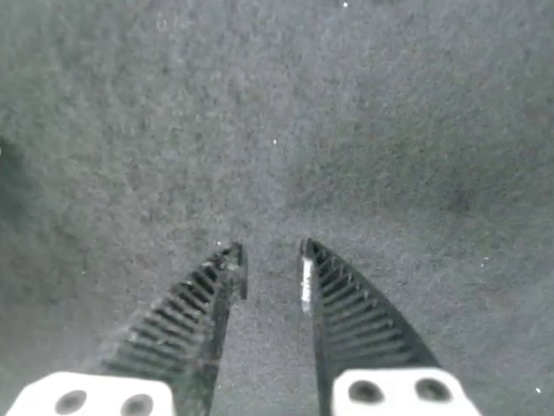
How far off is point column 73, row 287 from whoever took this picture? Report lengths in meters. 0.160 m
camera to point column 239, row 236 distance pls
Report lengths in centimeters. 14.4 cm
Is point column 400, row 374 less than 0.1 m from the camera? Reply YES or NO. YES
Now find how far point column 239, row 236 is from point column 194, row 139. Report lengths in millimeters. 38 mm
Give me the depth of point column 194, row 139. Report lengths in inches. 5.1 in
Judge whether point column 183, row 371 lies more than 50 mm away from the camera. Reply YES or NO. YES
